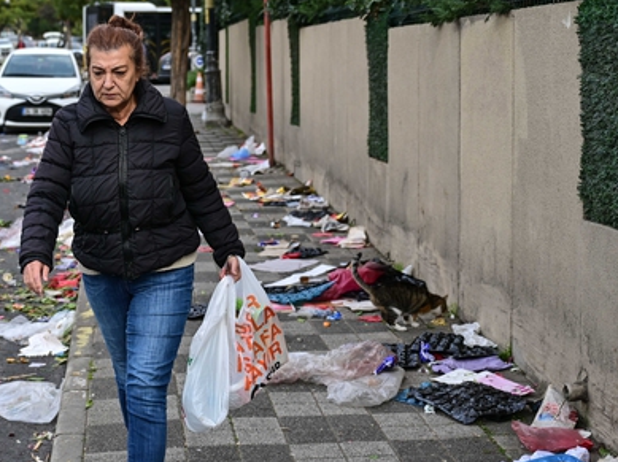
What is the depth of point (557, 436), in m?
5.22
